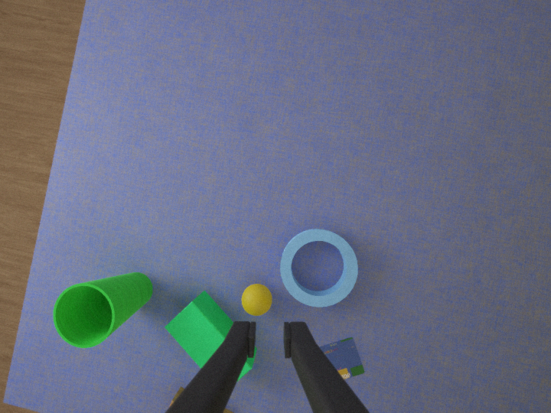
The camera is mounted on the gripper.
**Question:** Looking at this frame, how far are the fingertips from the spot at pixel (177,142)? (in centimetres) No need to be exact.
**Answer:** The spot at pixel (177,142) is 36 centimetres away.

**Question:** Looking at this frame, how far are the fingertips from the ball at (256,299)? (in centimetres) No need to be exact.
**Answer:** The ball at (256,299) is 25 centimetres away.

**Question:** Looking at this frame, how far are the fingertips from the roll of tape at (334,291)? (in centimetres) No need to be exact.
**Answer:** The roll of tape at (334,291) is 27 centimetres away.

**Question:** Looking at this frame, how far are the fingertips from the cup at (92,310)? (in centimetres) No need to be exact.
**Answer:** The cup at (92,310) is 34 centimetres away.

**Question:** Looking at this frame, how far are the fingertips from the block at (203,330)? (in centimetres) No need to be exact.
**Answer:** The block at (203,330) is 27 centimetres away.

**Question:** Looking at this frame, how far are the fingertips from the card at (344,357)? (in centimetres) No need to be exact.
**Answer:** The card at (344,357) is 33 centimetres away.

